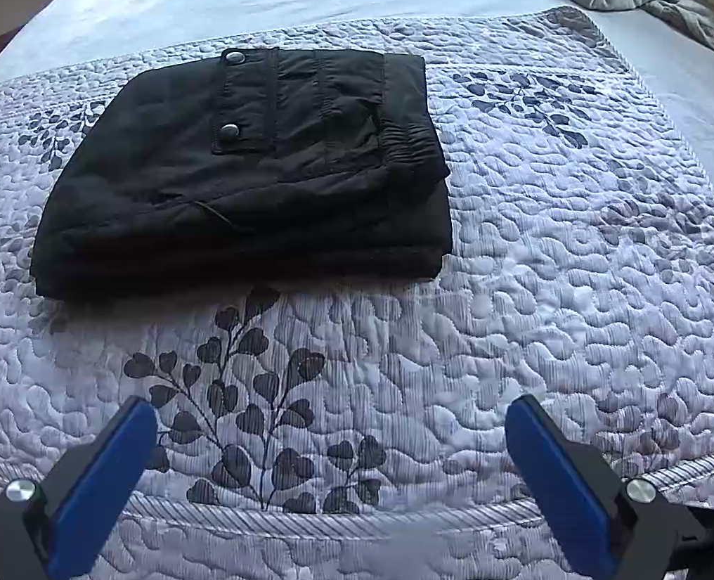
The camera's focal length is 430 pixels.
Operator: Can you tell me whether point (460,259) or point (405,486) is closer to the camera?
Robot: Point (405,486), by the look of it.
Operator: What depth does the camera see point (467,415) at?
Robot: Somewhere near 241 mm.
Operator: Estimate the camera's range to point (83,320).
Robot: Looks like 266 mm.
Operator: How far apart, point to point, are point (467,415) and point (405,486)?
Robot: Just about 55 mm.
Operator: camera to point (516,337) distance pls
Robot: Point (516,337) sits about 258 mm away.
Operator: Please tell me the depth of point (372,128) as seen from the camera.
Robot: Looks like 267 mm.
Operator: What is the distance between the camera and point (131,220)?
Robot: Its depth is about 244 mm.
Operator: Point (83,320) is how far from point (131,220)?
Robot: Close to 90 mm.
